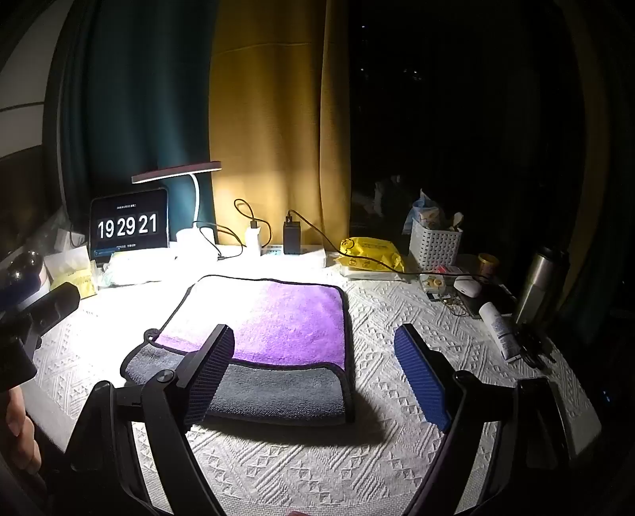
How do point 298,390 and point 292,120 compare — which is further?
point 292,120

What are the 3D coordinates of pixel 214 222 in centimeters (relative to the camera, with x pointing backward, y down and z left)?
(-58.6, -9.6, 25.8)

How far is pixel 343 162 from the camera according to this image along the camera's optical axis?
0.492 meters

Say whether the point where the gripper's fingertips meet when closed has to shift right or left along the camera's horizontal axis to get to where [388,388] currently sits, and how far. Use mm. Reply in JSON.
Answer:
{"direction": "right", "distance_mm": 93}

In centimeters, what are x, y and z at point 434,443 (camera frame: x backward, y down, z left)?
(-19.0, 20.4, -13.3)

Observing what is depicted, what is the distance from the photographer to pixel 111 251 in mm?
469

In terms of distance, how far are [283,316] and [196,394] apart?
1.071ft

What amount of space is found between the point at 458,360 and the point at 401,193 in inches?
15.82

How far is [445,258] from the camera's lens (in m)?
0.495

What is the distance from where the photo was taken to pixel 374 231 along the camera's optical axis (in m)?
0.600

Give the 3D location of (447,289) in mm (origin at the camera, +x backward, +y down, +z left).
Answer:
(-448, 62, -274)

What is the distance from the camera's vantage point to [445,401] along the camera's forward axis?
61mm

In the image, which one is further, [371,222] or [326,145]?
[371,222]

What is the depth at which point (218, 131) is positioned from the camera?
1.518 feet

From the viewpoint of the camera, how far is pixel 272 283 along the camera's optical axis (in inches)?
18.69

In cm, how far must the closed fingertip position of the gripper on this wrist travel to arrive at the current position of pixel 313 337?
23.5

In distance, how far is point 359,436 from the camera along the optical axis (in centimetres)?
21.2

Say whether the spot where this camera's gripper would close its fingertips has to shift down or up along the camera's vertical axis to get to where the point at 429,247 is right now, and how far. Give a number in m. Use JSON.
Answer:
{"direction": "up", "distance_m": 0.062}

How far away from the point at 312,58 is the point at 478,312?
592 millimetres

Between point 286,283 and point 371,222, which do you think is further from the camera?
point 371,222

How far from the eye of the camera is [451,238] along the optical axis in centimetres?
47.4

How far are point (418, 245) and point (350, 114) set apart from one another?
32.8 cm

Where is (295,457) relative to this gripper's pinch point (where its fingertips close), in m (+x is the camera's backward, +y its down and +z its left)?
(-0.059, 0.165, 0.020)

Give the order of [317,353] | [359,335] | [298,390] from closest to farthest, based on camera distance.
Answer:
1. [298,390]
2. [317,353]
3. [359,335]

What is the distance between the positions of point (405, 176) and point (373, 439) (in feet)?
1.756

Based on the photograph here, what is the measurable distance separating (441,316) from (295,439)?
1.068 feet

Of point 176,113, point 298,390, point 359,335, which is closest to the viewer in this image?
point 298,390
